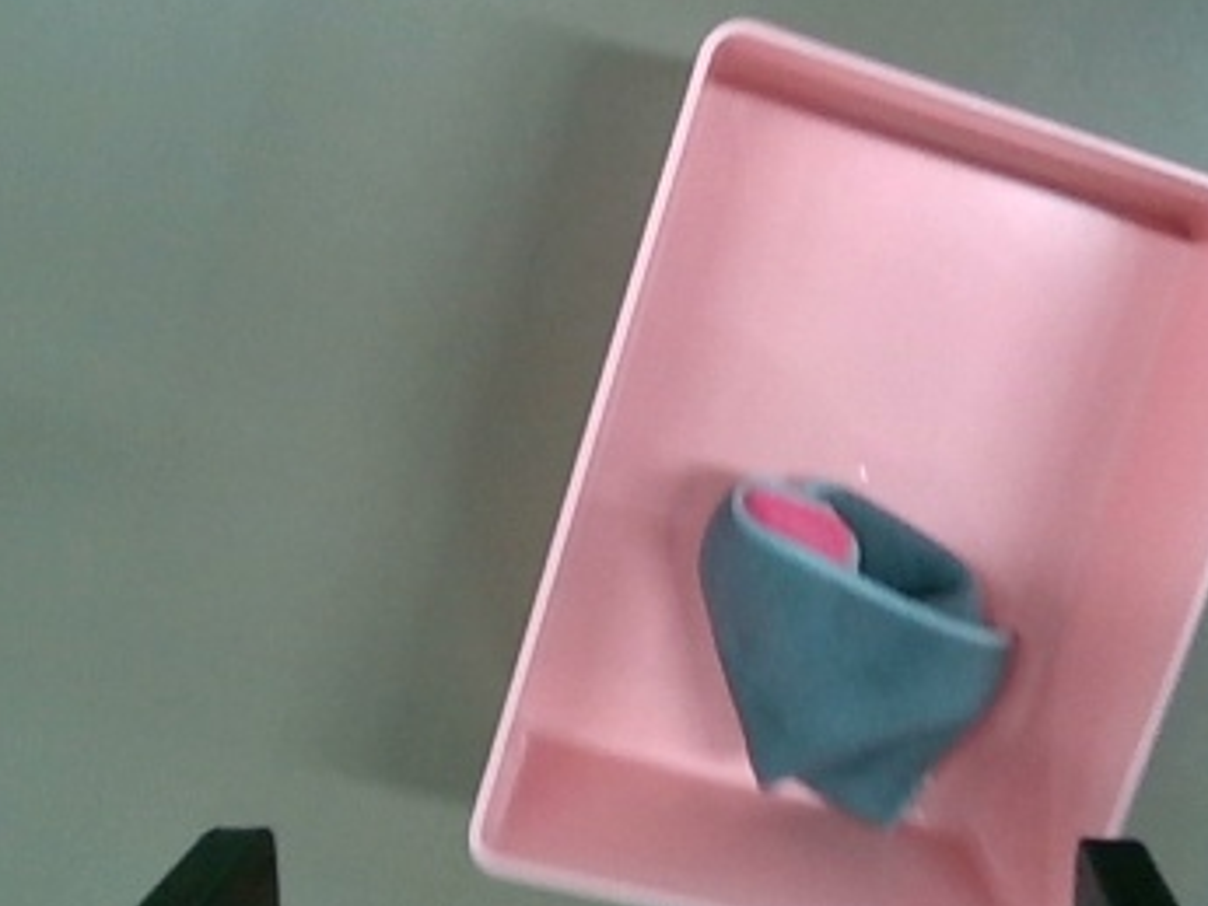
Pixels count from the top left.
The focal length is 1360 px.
### Any idea how wide the cloth at 842,652 is (cm)?
Approximately 13.3 centimetres

